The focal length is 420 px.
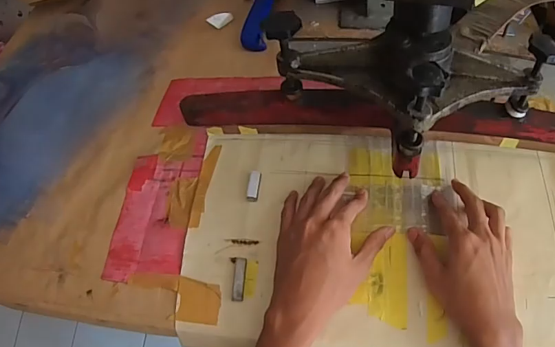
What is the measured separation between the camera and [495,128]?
1.346ft

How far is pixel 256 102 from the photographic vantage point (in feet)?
1.467

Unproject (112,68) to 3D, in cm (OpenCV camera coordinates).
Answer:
(-26.3, -17.4, 62.6)

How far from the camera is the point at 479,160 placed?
0.453 meters

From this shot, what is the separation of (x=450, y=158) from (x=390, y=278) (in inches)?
6.52

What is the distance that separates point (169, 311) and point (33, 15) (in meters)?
0.811

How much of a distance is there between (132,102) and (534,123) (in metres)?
0.516

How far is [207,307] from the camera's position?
0.400 meters

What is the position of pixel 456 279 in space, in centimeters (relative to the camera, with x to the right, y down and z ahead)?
(15.8, 9.1, 34.1)

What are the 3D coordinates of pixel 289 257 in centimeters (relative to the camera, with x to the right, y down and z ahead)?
(1.0, 7.7, 38.5)

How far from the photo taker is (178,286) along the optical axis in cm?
41.4

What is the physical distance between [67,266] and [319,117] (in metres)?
0.335

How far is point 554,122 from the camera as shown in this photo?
0.395 metres

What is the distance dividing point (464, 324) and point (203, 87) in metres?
0.445

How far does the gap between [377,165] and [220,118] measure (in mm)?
183

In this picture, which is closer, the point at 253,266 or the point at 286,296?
the point at 286,296

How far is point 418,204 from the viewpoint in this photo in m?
0.434

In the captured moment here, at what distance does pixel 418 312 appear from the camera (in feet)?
1.209

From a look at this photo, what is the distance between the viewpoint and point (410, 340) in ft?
1.184
